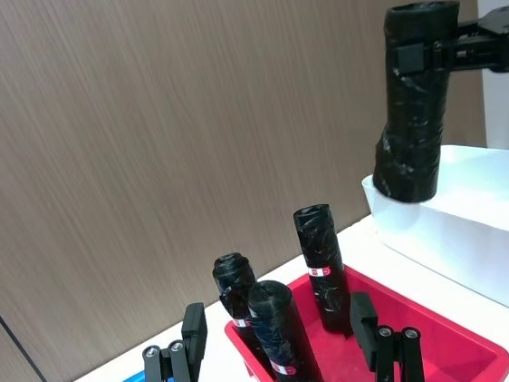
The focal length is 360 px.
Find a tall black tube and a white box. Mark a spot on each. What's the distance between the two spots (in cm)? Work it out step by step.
Tall black tube: at (276, 321), depth: about 30.3 cm
White box: at (482, 233), depth: about 39.3 cm
Difference across the image: about 24.0 cm
Depth difference = 39.3 - 30.3 = 9.0 cm
Total distance = sqrt(difference across the image^2 + depth difference^2) = sqrt(24.0^2 + 9.0^2) = 25.6 cm
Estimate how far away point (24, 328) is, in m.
0.488
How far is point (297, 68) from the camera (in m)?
0.598
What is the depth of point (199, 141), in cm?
55.1
